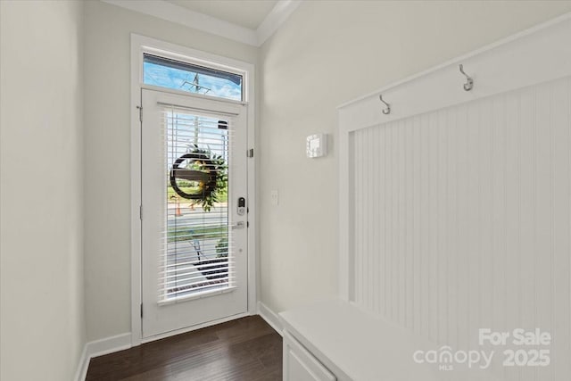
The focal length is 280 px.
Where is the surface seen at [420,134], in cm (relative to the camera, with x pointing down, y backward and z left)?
(-25, -121, -59)

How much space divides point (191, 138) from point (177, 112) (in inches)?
9.5

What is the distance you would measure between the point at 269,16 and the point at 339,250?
6.91ft

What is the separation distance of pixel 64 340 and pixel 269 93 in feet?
7.37

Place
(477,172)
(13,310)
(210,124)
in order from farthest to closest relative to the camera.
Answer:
(210,124) > (477,172) > (13,310)

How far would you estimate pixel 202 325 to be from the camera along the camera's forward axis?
97.7 inches

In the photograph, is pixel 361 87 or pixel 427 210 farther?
pixel 361 87

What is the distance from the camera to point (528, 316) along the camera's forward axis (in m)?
0.90

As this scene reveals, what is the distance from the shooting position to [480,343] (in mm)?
1021

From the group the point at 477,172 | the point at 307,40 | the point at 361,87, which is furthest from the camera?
the point at 307,40

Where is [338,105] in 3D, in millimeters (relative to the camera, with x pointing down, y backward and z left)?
(-515, -1685, -323)

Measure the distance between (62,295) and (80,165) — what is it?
36.7 inches

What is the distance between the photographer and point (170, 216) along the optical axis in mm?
2328

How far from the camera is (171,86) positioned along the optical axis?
2.38 metres

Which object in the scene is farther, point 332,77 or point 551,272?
point 332,77

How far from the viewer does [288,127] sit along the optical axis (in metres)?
2.27

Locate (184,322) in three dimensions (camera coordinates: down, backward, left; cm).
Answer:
(115, -241, 88)

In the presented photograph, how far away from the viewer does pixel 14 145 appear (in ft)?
2.71

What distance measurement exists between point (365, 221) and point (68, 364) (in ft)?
5.81

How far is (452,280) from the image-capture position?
1.11 meters

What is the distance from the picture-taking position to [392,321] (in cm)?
136

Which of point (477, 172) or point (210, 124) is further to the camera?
point (210, 124)

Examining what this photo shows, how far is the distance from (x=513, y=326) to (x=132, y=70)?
2734 mm
